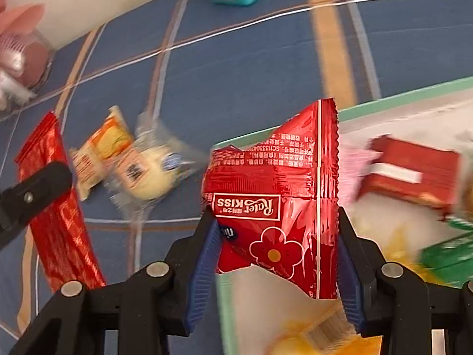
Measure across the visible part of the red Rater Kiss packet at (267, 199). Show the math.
Real size ≈ 5.2 cm
Edges: (201, 199), (338, 199)
Apparent size = 338 - 201 = 137 px
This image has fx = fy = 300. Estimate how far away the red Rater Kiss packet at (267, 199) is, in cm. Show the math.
Depth = focal length × real size / apparent size = 300 × 5.2 / 137 = 11.4 cm
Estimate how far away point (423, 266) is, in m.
0.15
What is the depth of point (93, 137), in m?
0.28
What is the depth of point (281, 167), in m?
0.11
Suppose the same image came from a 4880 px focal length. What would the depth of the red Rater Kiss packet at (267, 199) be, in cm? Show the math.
Depth = focal length × real size / apparent size = 4880 × 5.2 / 137 = 185.2 cm
